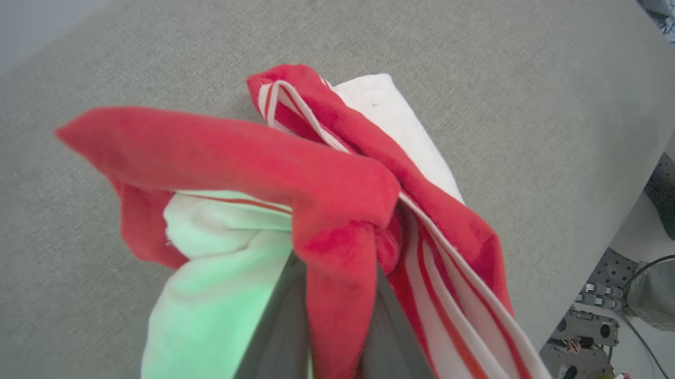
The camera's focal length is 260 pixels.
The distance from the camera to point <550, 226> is 8.8 inches.
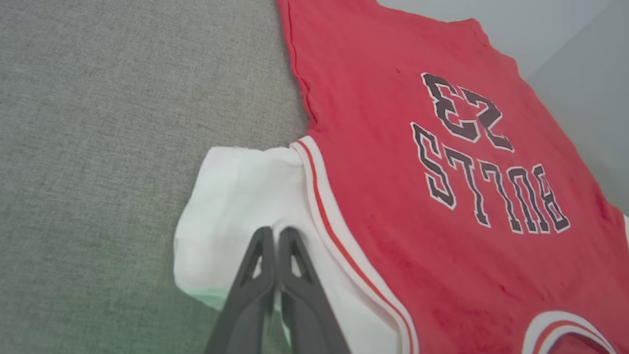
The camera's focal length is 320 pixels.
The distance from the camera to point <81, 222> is 4.8 inches.
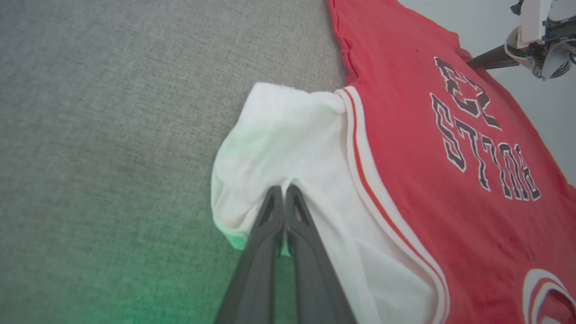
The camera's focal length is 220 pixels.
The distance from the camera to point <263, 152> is 4.1 inches.
